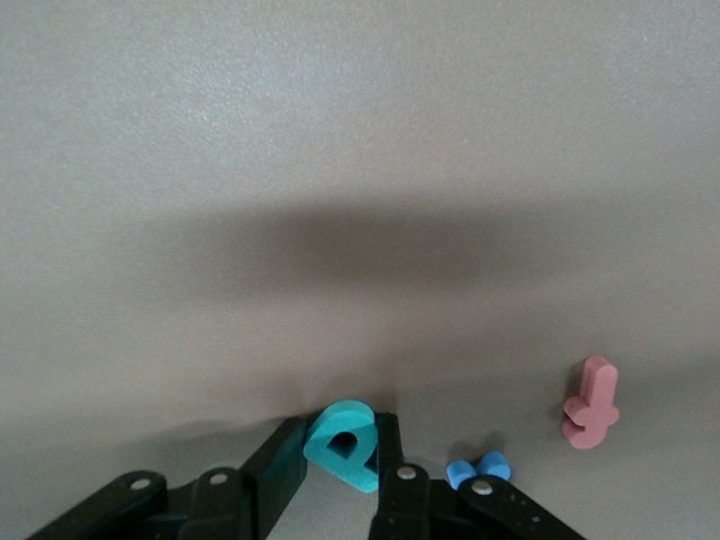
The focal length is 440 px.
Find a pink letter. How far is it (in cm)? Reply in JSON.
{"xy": [591, 403], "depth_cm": 15.6}
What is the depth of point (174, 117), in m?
0.128
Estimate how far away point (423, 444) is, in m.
0.162
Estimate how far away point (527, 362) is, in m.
0.157
